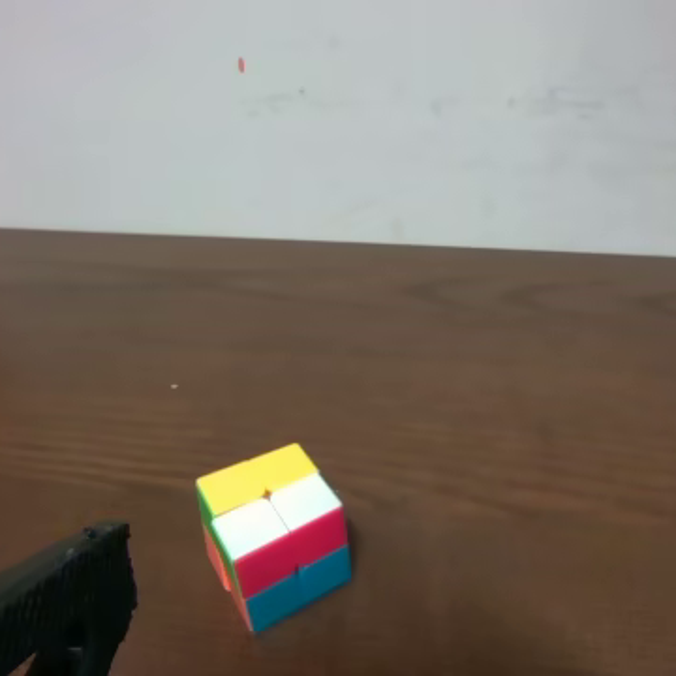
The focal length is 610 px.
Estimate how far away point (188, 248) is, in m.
0.59
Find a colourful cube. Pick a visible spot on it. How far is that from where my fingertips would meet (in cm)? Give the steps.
Where the fingertips would meet: at (410, 555), depth ≈ 9.5 cm
Colourful cube: at (275, 534), depth ≈ 24.1 cm
Ahead = object depth - fingertip depth = 24.1 - 9.5 = 14.6 cm
Right of the fingertips ≈ -5.5 cm
Down from the fingertips ≈ 4.3 cm
Distance = sqrt(ahead^2 + right^2 + down^2) = sqrt(14.6^2 + (-5.5)^2 + 4.3^2) = 16.2 cm
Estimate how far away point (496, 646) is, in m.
0.26
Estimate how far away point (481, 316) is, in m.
0.49
